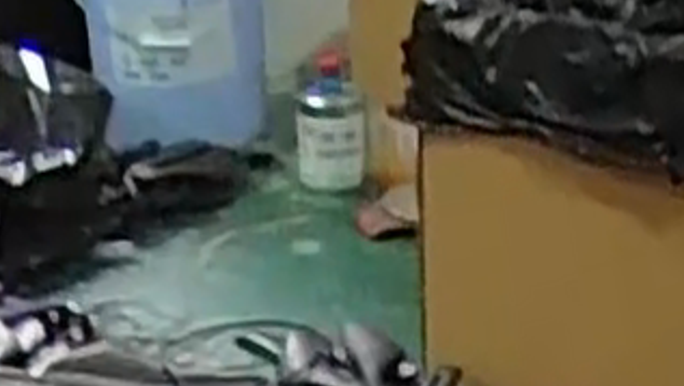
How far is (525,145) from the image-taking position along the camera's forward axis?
1.355 meters

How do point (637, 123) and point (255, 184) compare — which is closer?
point (637, 123)

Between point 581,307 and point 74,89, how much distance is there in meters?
0.748

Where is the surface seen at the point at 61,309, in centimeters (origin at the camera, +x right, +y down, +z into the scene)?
(-30.0, 12.5, 163.0)

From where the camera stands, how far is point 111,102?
200.4 cm

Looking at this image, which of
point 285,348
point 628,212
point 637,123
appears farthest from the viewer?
point 285,348

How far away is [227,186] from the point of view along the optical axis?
209.4cm

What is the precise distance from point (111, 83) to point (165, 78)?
137 mm

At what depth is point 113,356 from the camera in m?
1.586

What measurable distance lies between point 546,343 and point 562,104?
303 millimetres

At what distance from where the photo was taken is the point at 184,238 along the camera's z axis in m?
1.965

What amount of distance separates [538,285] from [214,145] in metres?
0.865

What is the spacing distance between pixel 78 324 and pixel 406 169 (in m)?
0.675

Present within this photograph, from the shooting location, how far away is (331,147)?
2088 millimetres

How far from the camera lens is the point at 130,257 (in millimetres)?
1881

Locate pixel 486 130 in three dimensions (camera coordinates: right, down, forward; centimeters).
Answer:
(13.1, -5.7, 137.5)

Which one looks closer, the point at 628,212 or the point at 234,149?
the point at 628,212

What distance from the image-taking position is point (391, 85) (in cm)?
298.3

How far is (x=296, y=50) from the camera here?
8.449 feet

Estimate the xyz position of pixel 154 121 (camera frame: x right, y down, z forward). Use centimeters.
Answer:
(-26.4, -10.0, 214.4)

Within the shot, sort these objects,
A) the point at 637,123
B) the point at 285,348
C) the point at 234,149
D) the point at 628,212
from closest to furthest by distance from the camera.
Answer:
the point at 637,123 → the point at 628,212 → the point at 285,348 → the point at 234,149

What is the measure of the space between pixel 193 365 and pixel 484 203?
39.8 cm

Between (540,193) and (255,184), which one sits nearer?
(540,193)
